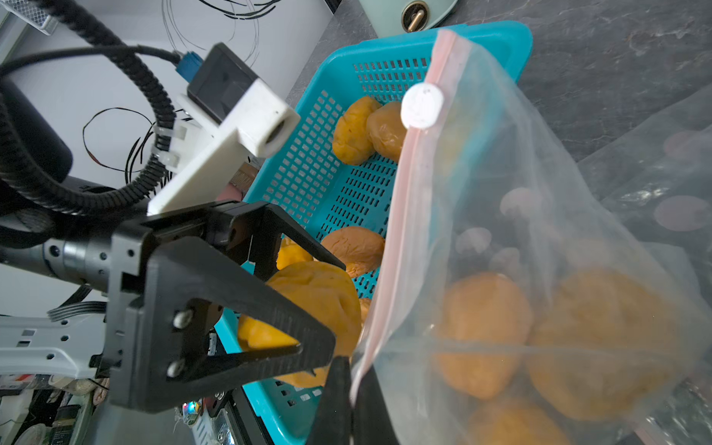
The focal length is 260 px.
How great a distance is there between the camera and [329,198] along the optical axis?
40.4 cm

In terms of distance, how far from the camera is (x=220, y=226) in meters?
0.14

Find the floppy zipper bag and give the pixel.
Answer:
[527, 230]

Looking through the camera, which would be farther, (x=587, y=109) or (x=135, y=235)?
(x=587, y=109)

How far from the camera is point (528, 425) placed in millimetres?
156

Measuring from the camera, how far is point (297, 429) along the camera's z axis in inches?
7.34

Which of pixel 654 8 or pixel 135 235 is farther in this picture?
pixel 654 8

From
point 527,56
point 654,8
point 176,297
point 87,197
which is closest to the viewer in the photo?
point 176,297

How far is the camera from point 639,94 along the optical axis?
0.23 meters

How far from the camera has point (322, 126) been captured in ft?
1.23

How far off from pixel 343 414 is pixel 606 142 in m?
0.30

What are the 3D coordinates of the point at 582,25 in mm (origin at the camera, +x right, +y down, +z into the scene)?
(242, -196, 277)

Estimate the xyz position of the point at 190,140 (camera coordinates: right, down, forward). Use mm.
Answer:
(-81, -37, 124)

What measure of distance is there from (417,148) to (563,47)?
12.14 inches

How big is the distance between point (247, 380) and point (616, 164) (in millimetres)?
303

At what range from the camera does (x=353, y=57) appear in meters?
0.33

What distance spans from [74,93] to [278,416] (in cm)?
62.6

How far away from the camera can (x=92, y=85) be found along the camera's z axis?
18.12 inches
